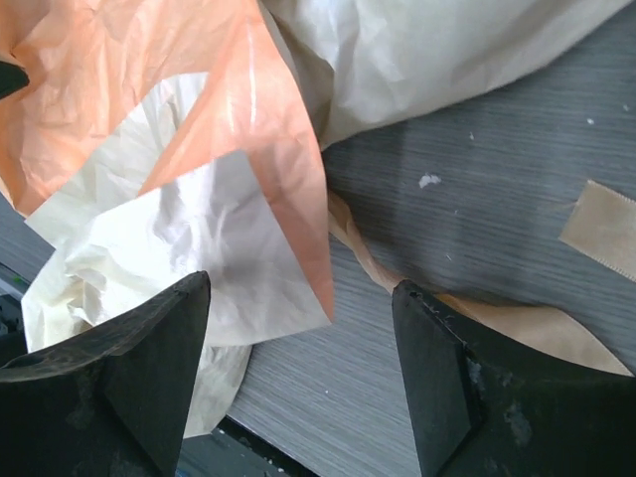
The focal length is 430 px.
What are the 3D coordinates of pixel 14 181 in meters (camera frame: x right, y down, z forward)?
(-0.242, -0.046, 0.334)

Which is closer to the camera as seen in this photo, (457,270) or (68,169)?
(457,270)

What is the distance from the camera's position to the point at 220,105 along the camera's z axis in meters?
0.16

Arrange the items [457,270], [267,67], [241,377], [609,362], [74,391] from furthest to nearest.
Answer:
[241,377], [457,270], [609,362], [267,67], [74,391]

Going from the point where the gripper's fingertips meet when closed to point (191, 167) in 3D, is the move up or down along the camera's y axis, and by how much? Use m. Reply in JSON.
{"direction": "up", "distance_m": 0.046}

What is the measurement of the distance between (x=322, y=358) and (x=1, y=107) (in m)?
0.30

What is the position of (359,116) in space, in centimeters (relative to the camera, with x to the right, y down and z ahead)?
(1.6, -4.8, 17.1)

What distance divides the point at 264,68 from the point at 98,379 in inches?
4.54

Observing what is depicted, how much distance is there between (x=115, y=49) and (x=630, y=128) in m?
0.30

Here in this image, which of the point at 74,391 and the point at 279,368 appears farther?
the point at 279,368

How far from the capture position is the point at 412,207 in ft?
0.70

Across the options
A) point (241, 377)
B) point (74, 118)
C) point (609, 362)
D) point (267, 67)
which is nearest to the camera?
point (267, 67)

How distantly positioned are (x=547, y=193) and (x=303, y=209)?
0.10 metres

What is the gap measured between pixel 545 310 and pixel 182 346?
149mm

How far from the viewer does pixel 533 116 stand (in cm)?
18.1

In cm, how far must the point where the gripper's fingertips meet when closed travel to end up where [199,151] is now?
6.8

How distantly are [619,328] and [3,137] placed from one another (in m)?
0.41

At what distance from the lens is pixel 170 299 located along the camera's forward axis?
0.385 ft

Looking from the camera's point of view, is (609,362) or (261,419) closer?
(609,362)

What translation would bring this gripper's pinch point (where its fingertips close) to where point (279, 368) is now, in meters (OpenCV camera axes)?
(-0.018, 0.065, 0.123)

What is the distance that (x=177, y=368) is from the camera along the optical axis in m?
0.12

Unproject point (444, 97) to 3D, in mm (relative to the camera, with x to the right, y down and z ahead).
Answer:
(48, -53, 163)

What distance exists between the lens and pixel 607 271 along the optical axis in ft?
0.57

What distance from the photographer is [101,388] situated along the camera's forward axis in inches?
2.85

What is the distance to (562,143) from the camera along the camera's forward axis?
6.94 inches

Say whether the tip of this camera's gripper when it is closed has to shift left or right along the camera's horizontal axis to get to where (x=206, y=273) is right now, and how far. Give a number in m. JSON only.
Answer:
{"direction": "left", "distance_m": 0.033}

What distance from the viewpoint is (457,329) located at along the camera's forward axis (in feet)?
0.32
